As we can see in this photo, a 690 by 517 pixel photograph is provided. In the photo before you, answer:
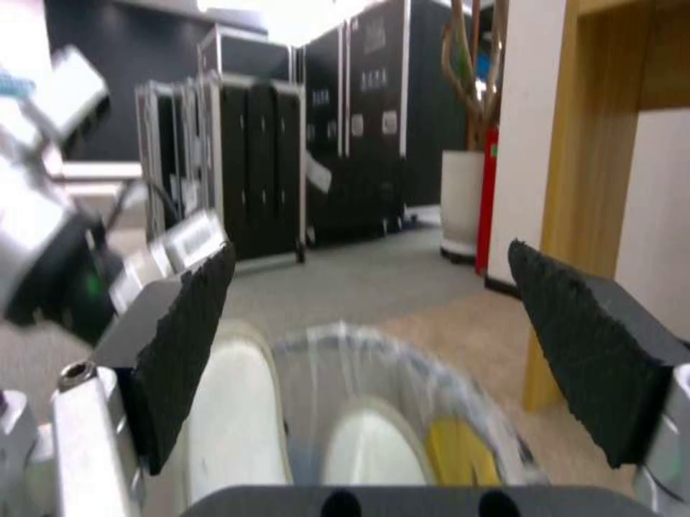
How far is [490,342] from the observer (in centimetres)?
113.3

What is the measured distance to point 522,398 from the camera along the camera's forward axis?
2.835 feet

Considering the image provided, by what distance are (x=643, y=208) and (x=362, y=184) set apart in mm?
1426

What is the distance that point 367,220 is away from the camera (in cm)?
229.3

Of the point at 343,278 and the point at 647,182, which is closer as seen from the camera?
the point at 647,182

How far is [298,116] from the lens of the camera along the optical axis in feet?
5.837

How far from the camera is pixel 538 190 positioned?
1401mm

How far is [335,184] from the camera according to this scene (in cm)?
208.4

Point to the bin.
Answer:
(402, 366)

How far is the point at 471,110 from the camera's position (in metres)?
1.980

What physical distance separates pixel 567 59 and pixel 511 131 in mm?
848

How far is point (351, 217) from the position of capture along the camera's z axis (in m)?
2.207

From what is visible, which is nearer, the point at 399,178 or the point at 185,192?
the point at 185,192

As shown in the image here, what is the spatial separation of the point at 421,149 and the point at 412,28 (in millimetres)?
637

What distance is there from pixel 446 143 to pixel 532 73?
1398mm

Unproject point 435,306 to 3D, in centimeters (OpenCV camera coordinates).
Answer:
(36.2, 14.9, 142.5)

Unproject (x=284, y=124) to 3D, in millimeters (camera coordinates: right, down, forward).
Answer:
(-313, -499, 1719)

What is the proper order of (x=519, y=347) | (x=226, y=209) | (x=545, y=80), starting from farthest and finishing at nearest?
1. (x=226, y=209)
2. (x=545, y=80)
3. (x=519, y=347)
